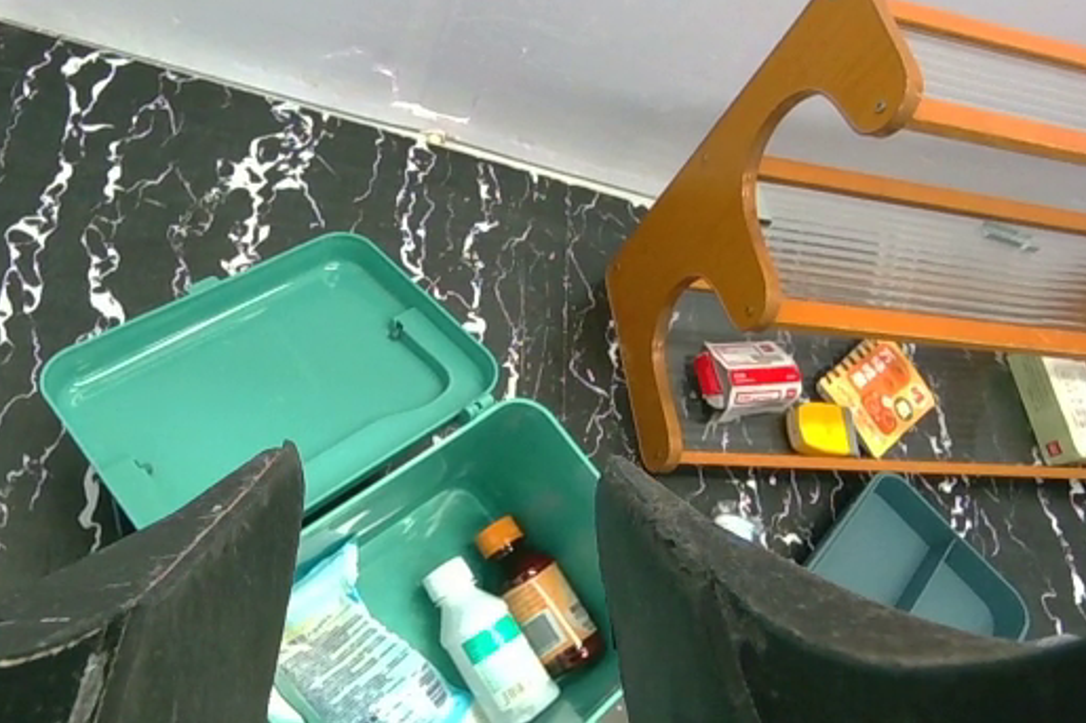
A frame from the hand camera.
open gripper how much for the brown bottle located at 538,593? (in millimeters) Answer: 37mm
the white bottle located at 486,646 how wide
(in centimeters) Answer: 4.3cm
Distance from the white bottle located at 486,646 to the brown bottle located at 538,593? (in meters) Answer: 0.048m
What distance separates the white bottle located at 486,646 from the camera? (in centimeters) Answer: 47.4cm
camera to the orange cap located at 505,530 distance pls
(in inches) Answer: 20.5in
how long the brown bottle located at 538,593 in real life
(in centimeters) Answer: 10.0cm
